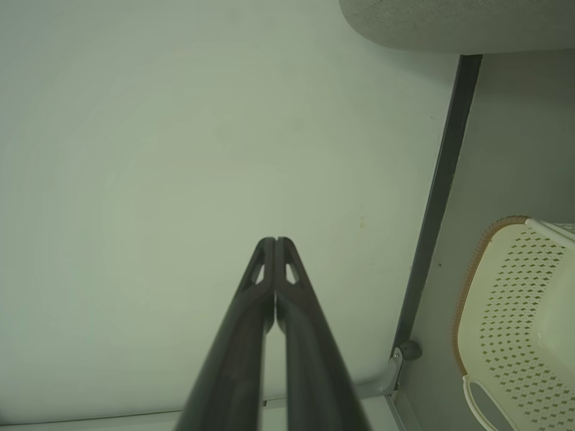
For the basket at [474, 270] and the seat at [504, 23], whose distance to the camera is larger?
Of the two, the basket at [474, 270] and the seat at [504, 23], the farther is the basket.

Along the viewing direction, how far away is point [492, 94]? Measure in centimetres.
Seen from the camera, point [492, 94] lies at a depth of 56 cm.

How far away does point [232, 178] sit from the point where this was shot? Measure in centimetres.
From where the picture was taken, point [232, 178] is about 61 cm away.

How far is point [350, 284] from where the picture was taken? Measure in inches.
The z-distance from the camera to point [350, 284] is 31 in.

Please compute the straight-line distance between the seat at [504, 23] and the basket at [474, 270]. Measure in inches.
The real-world distance between the seat at [504, 23] and the basket at [474, 270] is approximately 13 in.

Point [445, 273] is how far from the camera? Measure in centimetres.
Along the camera's viewing axis, point [445, 273] is 72 cm out.

